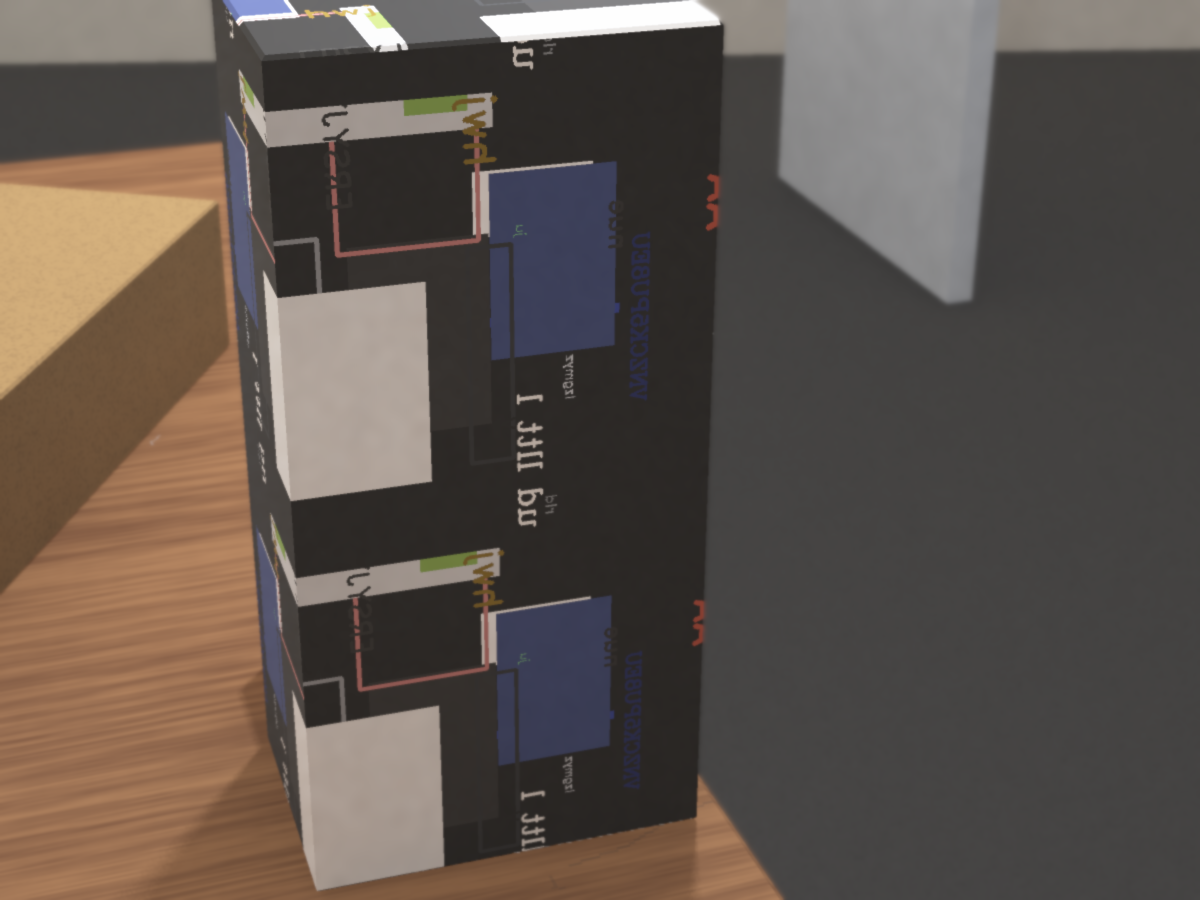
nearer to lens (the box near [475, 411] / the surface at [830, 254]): The box near [475, 411]
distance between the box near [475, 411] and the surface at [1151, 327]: 212 cm
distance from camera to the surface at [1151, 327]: 240 cm
